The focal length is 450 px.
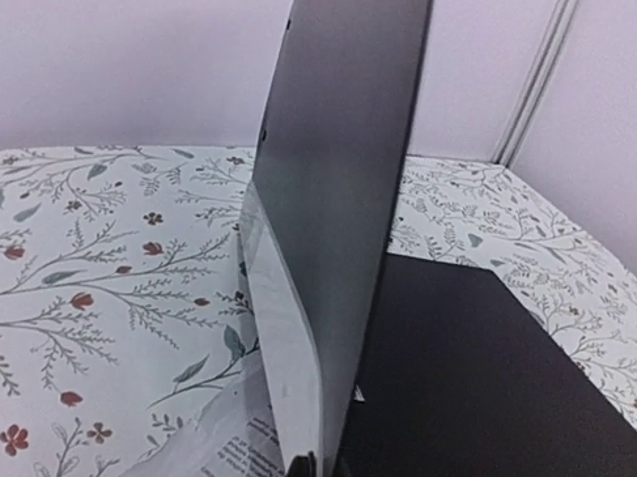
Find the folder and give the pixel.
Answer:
[348,136]

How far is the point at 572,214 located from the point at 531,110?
203 mm

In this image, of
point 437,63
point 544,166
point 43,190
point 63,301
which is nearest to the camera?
point 63,301

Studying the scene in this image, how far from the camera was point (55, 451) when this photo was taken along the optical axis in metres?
0.175

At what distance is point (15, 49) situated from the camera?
0.338m

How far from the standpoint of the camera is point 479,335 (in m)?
0.311

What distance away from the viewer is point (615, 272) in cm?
52.0

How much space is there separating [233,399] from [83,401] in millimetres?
83

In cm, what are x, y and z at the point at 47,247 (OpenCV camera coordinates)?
(-19.7, 0.6, 28.5)

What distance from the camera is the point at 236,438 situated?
0.214 meters

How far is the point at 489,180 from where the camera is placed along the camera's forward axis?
0.651 metres

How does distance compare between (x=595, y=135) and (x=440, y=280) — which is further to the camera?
(x=595, y=135)

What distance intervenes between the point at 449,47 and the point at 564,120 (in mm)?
268

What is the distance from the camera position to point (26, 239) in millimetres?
284

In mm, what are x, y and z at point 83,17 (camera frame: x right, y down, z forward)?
(-228, -216, 357)

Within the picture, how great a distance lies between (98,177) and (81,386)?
0.228 m

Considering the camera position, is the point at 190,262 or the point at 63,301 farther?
the point at 190,262

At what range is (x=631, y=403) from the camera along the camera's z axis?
310mm
